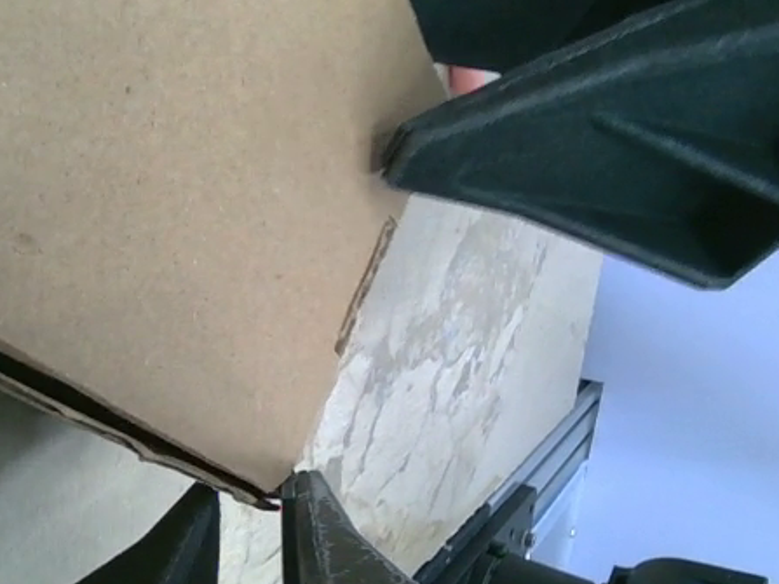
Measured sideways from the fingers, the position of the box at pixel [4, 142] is 0.021 meters left.
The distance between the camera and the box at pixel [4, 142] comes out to 0.073 meters.
